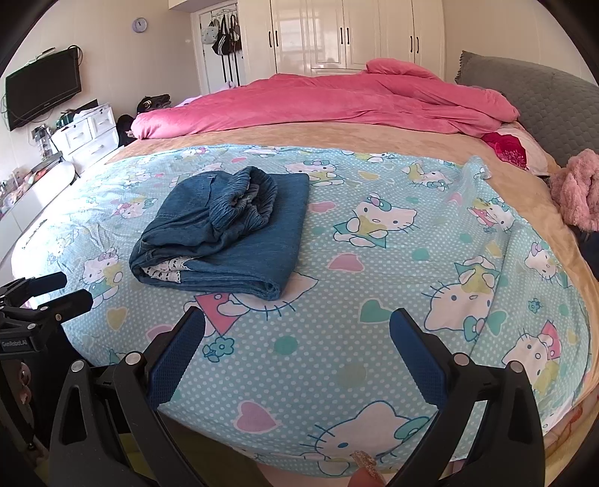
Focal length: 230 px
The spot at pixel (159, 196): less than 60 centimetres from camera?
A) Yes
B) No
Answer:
A)
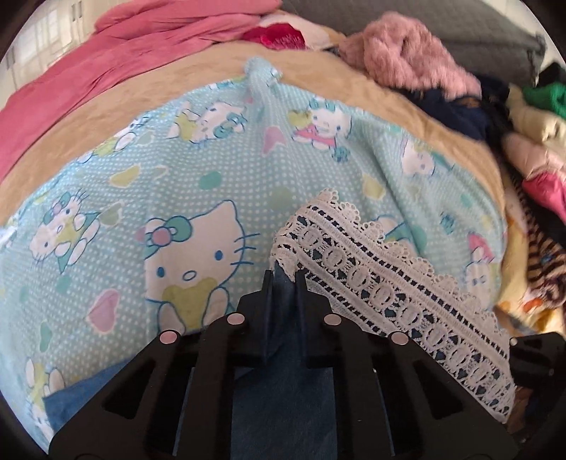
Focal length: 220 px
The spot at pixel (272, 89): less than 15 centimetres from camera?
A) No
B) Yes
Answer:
A)
